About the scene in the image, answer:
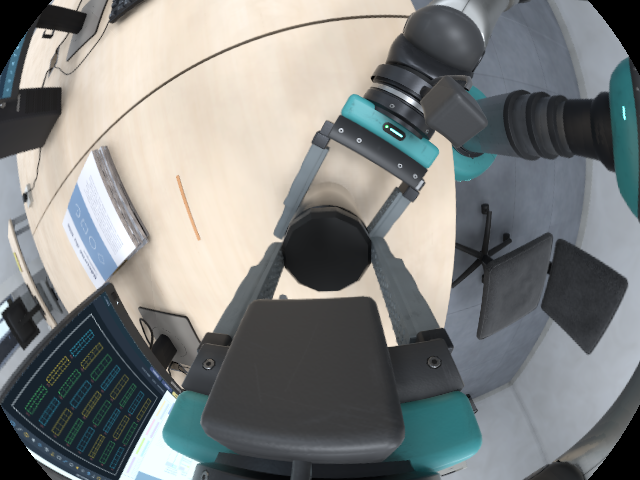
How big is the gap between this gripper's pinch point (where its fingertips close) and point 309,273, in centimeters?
2.3

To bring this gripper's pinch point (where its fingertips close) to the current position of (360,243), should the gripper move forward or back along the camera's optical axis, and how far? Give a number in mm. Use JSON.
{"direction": "back", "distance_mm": 18}

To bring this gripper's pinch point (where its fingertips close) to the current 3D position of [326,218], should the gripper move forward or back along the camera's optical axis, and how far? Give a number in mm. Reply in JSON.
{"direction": "back", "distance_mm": 24}

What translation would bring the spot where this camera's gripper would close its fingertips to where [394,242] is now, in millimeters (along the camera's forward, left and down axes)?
(132, -102, -3)

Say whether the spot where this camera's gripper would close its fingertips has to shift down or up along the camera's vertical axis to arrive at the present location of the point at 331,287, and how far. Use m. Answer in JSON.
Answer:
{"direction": "down", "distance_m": 0.030}

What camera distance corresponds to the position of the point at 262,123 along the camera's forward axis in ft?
0.800

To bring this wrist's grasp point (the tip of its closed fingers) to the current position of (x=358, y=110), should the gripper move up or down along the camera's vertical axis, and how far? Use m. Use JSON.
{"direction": "up", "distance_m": 0.099}

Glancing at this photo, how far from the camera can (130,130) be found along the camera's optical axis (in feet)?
0.781

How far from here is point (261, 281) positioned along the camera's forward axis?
11.7cm

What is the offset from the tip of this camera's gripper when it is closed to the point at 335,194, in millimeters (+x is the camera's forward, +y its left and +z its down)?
(28, -9, -49)

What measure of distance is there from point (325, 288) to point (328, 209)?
0.202 ft

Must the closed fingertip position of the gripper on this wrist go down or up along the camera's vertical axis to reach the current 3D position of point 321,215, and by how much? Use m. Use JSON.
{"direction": "up", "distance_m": 0.024}

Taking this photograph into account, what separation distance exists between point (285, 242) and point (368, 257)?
0.061 m

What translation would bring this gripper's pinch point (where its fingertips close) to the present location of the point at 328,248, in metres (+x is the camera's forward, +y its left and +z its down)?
(-0.015, -0.001, -0.001)

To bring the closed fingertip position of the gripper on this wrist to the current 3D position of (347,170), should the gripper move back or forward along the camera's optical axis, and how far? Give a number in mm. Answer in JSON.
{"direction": "forward", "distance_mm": 96}

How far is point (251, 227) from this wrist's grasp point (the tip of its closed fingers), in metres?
0.170

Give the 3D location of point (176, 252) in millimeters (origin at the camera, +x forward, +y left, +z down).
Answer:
(325, 254, 22)

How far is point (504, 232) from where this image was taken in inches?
40.37

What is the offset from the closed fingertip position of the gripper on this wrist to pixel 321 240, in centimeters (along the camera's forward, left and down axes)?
(-1.8, 0.4, -0.7)

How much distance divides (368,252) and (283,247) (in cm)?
6.2
